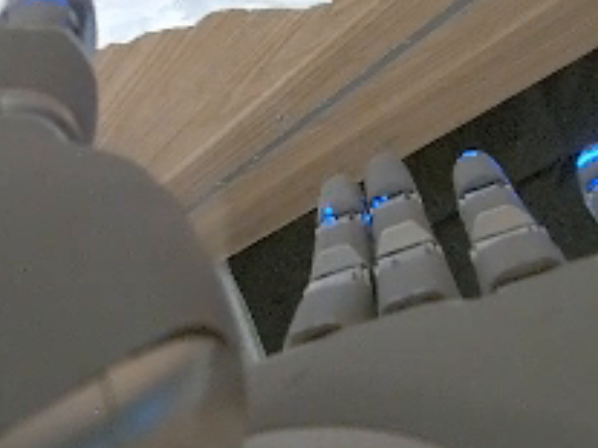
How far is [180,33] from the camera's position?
34.6 cm

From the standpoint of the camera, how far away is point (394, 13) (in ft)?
1.36

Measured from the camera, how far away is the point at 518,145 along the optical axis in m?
0.79

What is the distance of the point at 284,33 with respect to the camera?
1.277ft

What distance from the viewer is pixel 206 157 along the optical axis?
1.849ft

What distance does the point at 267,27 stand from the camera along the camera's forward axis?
37.4cm

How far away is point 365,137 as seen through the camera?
0.66 meters

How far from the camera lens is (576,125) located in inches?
29.12

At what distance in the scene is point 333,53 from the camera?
444mm
